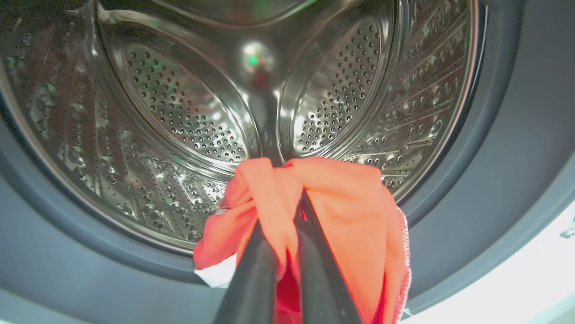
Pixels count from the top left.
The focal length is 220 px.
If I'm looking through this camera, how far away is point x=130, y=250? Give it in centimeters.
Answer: 19.2 cm
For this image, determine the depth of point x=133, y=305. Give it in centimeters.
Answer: 15.9 cm
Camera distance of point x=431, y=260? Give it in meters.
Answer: 0.144 m
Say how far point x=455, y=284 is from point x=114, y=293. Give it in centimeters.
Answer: 23.4 cm
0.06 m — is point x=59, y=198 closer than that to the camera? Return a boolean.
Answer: false
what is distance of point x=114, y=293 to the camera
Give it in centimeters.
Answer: 15.6 cm
